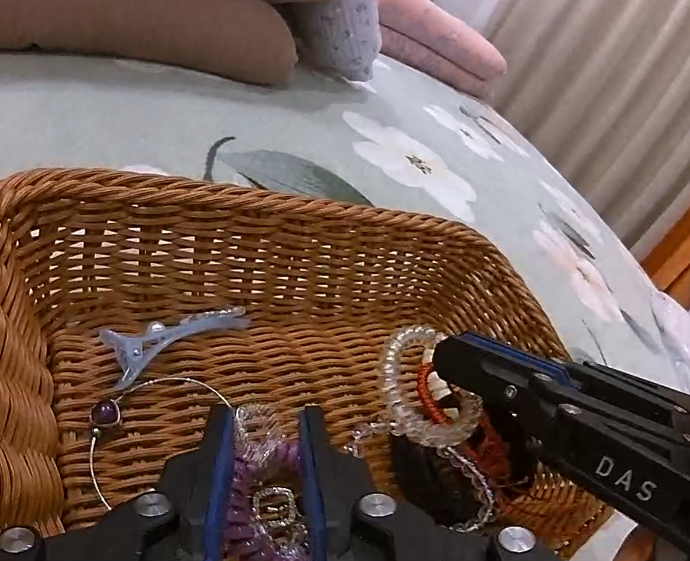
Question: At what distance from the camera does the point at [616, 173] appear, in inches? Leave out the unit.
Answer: 63.1

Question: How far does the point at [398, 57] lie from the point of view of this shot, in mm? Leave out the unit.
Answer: 1192

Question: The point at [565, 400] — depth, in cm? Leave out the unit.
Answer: 12.8

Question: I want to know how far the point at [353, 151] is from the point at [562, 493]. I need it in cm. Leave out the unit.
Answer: 39.5

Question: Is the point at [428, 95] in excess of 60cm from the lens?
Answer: yes

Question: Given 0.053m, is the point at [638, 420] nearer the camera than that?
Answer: no

